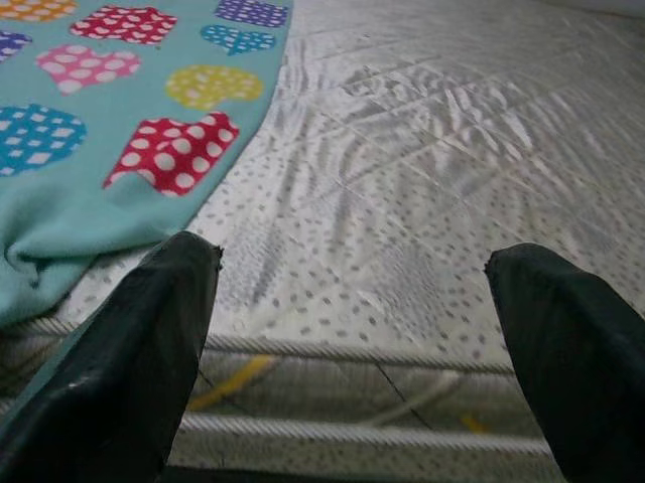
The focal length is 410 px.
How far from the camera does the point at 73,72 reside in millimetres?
542

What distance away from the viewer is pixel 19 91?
493 millimetres

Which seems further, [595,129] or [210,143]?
[595,129]

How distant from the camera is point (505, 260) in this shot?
0.315 feet

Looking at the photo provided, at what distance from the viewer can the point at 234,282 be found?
1.124 feet

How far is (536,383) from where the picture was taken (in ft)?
0.271

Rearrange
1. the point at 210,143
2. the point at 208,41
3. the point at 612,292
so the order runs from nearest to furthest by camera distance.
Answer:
the point at 612,292 < the point at 210,143 < the point at 208,41

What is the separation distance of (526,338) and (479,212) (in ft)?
1.322

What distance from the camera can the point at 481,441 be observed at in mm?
336

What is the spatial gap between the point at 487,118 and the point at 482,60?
26.3 centimetres

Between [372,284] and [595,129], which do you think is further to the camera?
[595,129]

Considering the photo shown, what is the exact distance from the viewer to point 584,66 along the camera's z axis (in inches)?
36.16

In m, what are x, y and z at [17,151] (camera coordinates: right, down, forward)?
(-0.307, -0.087, 0.415)

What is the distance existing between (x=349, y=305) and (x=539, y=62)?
0.825 m

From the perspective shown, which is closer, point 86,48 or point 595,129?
point 86,48

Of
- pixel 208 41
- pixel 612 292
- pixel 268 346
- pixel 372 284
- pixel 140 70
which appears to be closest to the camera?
pixel 612 292

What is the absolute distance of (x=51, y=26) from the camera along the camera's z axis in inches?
24.48

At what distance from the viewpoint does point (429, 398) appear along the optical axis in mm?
319

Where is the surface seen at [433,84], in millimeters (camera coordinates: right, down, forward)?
(192, -264, 702)

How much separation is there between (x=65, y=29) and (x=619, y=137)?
89.1cm

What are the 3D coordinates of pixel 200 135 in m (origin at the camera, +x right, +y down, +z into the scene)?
(-0.134, -0.113, 0.451)

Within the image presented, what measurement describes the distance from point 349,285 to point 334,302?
24mm

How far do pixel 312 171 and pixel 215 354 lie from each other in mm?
246
